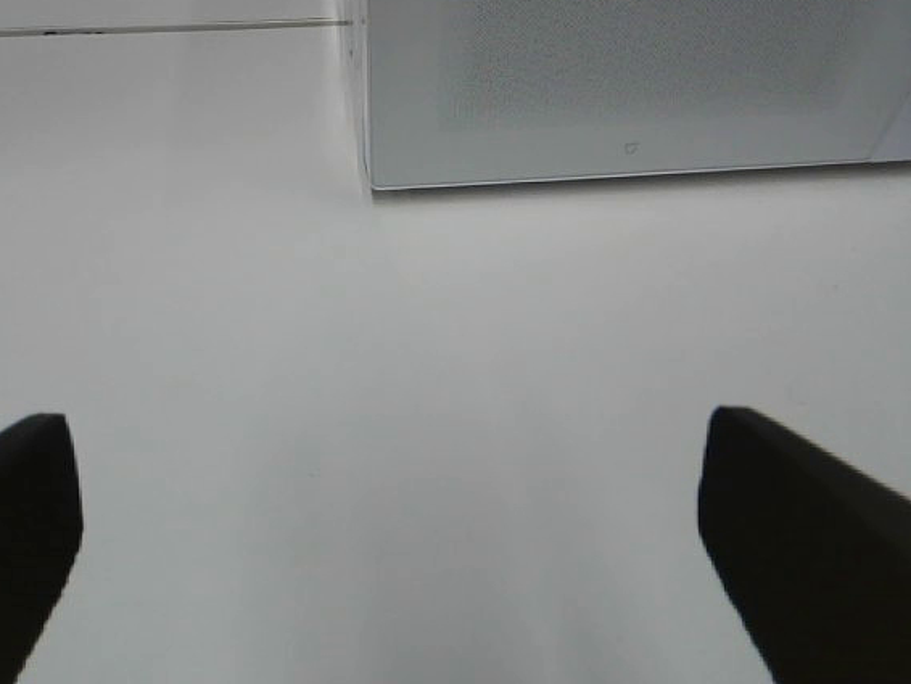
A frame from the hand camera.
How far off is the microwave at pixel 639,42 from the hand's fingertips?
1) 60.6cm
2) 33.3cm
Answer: 2
